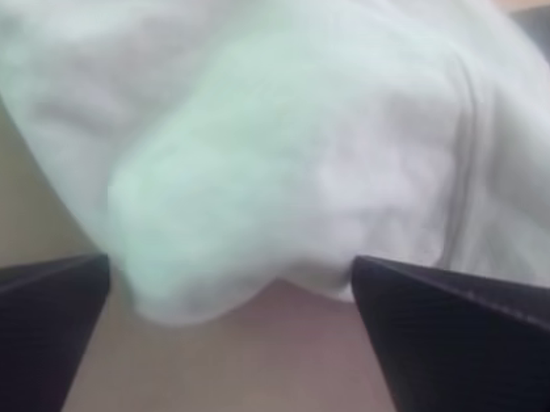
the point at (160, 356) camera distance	14.9 centimetres
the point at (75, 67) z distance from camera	9.9 centimetres
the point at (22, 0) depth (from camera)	9.4 centimetres
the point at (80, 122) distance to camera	10.4 centimetres
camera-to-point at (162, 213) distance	10.1 centimetres
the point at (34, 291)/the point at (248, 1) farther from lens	The point at (248, 1)
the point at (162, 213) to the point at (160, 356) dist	7.2 centimetres
